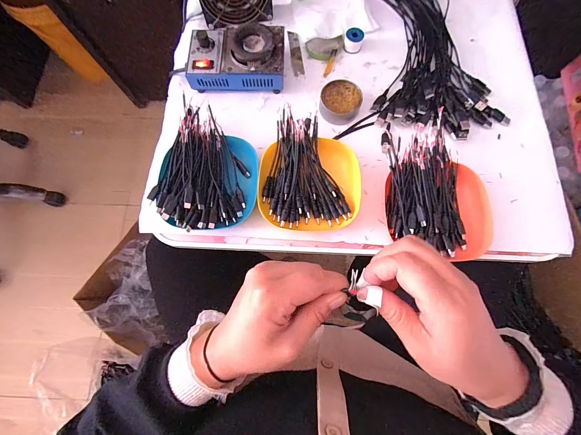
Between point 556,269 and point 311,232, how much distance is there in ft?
2.084

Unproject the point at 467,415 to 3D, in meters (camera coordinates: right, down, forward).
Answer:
(0.161, 0.181, 0.252)

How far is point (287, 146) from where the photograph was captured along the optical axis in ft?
1.278

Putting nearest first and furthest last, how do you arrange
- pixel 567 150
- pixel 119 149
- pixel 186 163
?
pixel 186 163 < pixel 567 150 < pixel 119 149

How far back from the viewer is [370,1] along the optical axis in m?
0.481

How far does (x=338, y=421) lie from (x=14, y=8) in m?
1.364

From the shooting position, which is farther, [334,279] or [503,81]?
[503,81]

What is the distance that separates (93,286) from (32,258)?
529mm

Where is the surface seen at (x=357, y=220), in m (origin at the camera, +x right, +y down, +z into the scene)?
(0.096, 0.004, 0.394)

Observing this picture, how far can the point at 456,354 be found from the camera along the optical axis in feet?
0.592

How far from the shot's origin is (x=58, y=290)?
105.1cm

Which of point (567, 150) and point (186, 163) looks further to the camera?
point (567, 150)

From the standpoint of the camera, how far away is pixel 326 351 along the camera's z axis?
12.53 inches

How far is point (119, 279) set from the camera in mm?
684

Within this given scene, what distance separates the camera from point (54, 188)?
0.950 meters

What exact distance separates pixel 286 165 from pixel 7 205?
98.4 cm

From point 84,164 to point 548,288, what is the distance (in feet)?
4.723

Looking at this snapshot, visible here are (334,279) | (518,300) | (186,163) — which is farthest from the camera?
(518,300)

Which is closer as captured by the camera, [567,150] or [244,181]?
[244,181]

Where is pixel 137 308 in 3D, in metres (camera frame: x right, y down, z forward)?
(-0.356, 0.213, 0.646)

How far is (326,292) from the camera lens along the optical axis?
21.3 cm

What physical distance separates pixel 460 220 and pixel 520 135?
18.3 centimetres

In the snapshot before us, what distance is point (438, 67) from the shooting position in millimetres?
449
